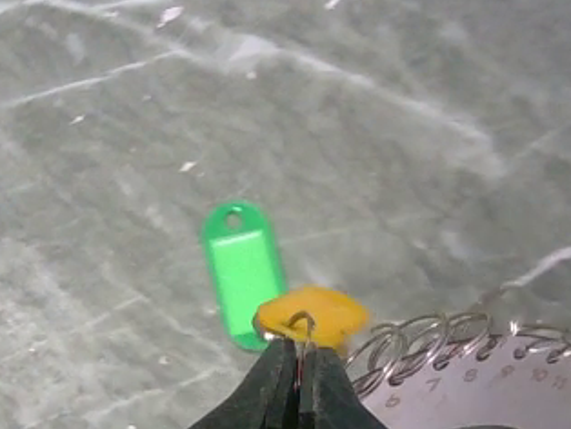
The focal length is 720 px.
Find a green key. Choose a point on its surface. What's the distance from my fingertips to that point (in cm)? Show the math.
Where the fingertips would meet: pixel (317, 352), depth ≈ 14.9 cm
Green key: pixel (239, 244), depth ≈ 23.1 cm
Ahead = object depth - fingertip depth = 23.1 - 14.9 = 8.2 cm
Right of the fingertips ≈ -2.7 cm
Down from the fingertips ≈ -2.5 cm
Straight-line distance = sqrt(ahead^2 + right^2 + down^2) = sqrt(8.2^2 + (-2.7)^2 + (-2.5)^2) = 9.0 cm
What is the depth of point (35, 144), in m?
0.23
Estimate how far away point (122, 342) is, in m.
0.23
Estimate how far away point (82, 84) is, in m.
0.23
